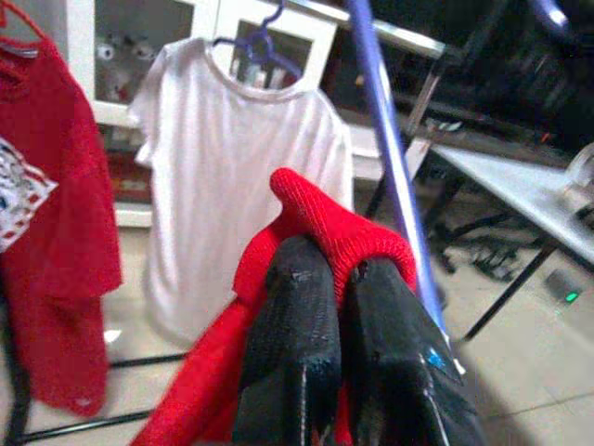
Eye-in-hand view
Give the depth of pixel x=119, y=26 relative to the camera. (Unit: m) 1.009
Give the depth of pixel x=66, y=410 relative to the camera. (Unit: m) 0.779
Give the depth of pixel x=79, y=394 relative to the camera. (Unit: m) 0.745
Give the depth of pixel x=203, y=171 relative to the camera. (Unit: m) 0.671
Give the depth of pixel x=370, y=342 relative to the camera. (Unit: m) 0.061
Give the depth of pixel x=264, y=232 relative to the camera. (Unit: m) 0.113
